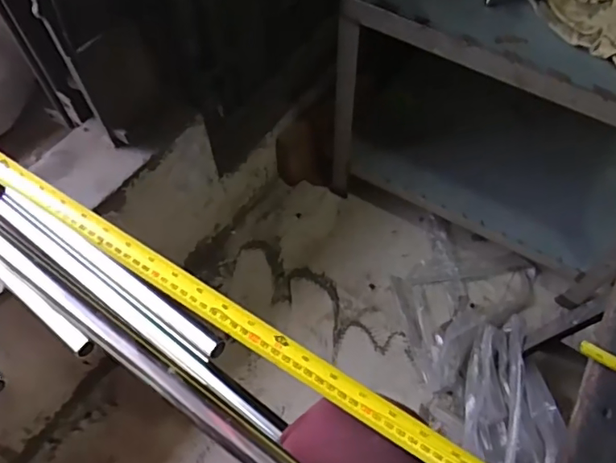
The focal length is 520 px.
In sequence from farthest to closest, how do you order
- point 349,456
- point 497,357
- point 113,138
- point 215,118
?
1. point 215,118
2. point 497,357
3. point 113,138
4. point 349,456

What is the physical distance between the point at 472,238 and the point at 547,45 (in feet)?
1.743

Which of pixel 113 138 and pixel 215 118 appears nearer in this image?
pixel 113 138

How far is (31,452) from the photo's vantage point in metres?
0.988

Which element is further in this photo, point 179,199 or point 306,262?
point 306,262

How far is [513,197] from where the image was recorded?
3.857 ft

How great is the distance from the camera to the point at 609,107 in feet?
2.228

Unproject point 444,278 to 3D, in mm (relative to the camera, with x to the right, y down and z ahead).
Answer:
(299, 102, 1123)

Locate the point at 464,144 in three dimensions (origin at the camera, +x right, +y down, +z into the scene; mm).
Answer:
(382, -213, 1233)

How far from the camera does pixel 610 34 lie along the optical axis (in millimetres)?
697

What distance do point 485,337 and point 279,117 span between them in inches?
25.48

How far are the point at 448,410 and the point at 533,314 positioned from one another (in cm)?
31.4

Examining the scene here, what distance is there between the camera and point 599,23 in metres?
0.709

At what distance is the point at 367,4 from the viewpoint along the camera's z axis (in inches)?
30.74

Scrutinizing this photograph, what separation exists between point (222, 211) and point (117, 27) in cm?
46.7

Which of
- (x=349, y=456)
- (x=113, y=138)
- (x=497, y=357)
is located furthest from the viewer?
(x=497, y=357)

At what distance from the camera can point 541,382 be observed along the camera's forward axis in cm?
91.6

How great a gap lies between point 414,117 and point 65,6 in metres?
0.801

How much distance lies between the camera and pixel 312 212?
123.6 centimetres

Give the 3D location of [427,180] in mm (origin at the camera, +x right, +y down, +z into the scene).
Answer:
(298, -127, 1270)

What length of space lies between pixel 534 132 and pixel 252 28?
0.667 m

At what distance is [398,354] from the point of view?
3.451 feet
